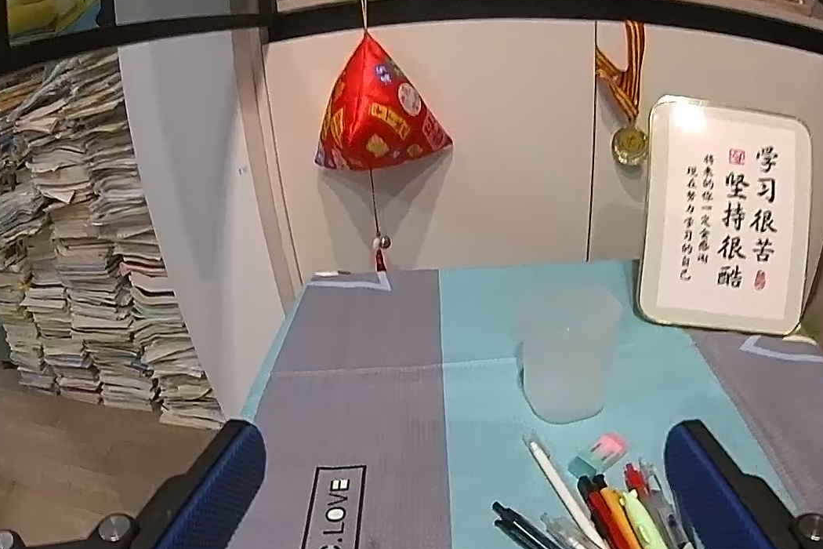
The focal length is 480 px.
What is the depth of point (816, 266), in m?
0.845
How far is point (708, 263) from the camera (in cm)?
46.0
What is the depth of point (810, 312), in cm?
94.0
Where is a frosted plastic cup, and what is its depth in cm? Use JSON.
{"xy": [567, 325], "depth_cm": 33.2}
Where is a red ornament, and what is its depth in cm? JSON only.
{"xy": [379, 123], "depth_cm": 57.7}
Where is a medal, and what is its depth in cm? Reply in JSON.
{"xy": [627, 141], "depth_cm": 71.6}
